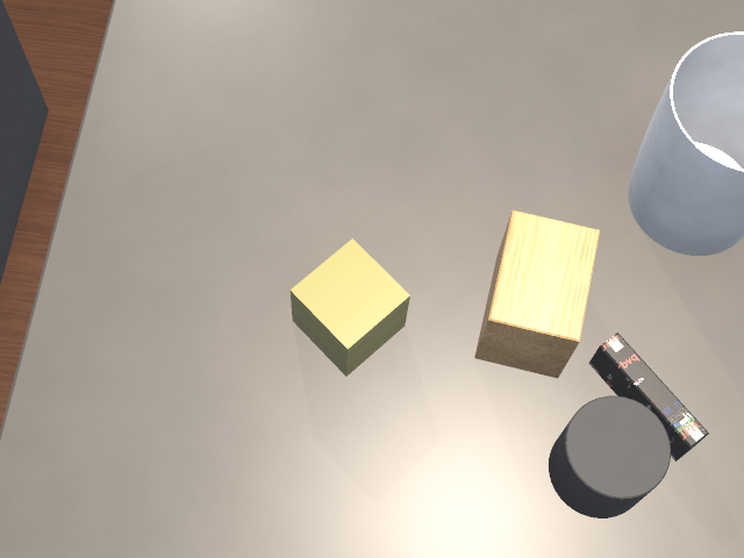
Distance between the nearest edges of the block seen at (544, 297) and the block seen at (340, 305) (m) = 0.04
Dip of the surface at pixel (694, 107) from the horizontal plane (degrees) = 87
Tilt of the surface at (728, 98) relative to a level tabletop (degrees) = 88
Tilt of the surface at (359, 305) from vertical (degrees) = 90
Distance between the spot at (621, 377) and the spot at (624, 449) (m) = 0.05
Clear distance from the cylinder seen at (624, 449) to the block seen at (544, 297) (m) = 0.02
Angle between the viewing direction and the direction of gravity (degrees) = 23
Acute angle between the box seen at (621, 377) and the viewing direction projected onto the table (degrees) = 43
